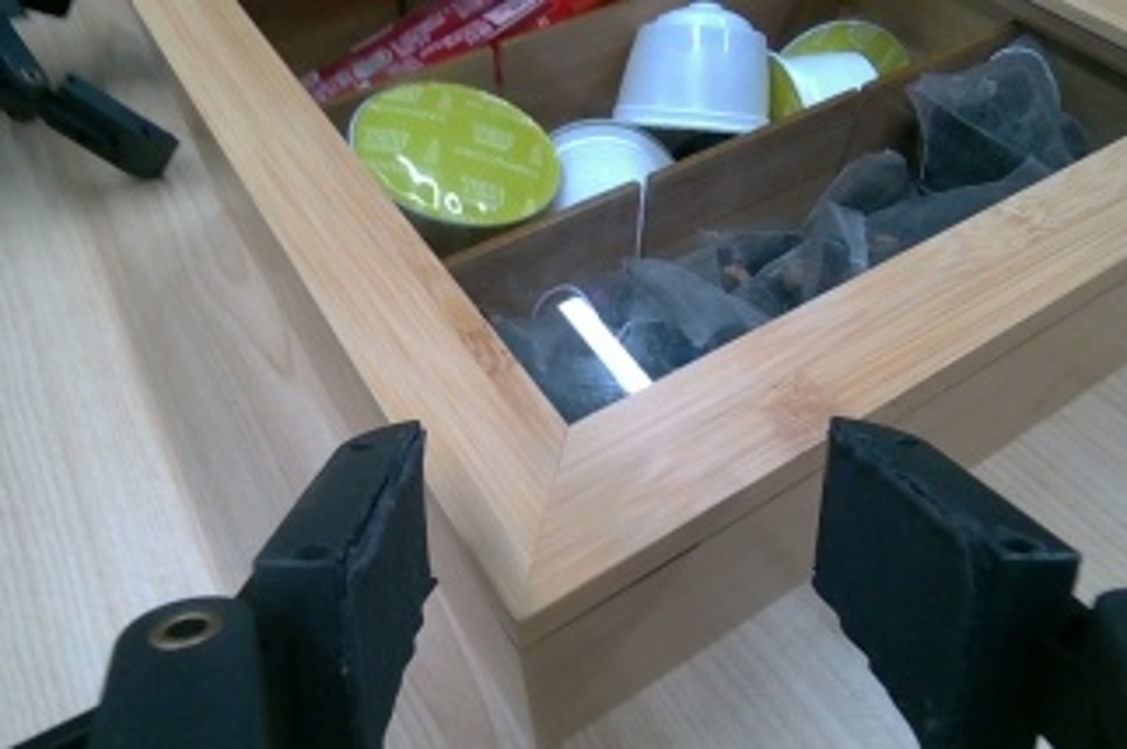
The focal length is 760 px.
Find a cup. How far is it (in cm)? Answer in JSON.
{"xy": [698, 82], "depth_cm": 20.9}
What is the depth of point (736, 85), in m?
0.21
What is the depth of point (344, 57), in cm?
24.7
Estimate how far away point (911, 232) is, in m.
0.20
